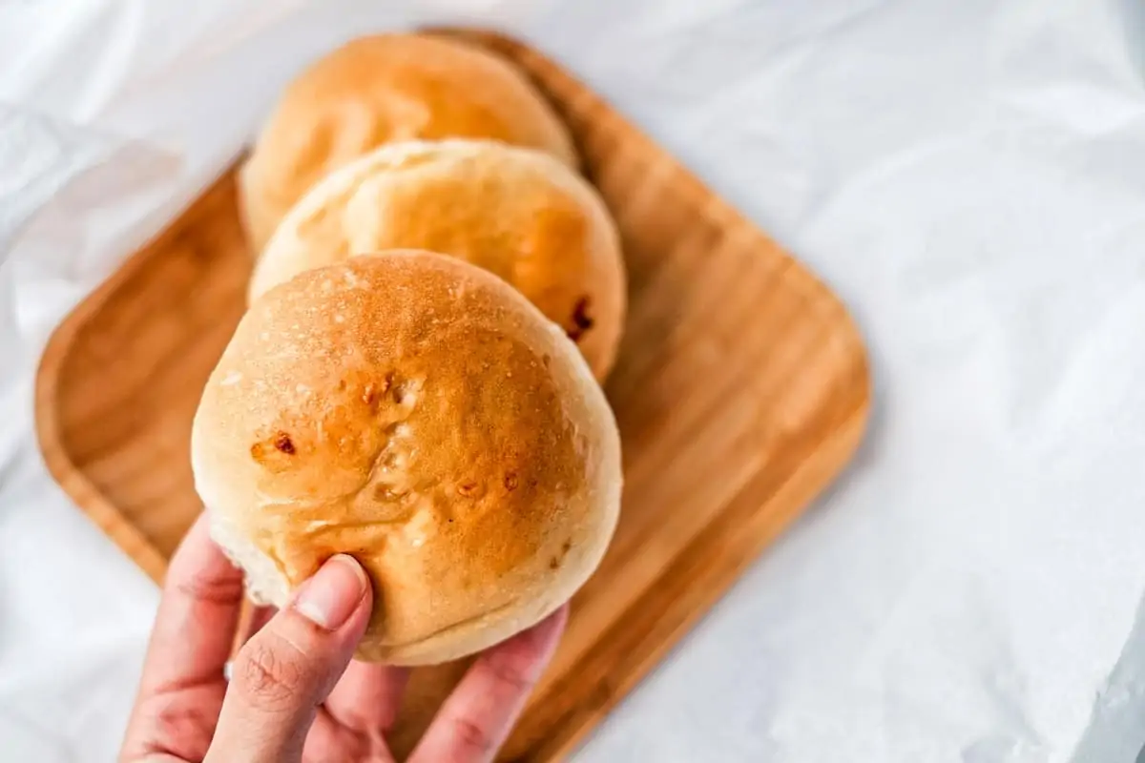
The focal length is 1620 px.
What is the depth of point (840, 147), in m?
0.495
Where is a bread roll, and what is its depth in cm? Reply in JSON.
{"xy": [411, 451], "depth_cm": 34.5}
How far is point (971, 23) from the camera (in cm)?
48.9
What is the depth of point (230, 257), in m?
0.489
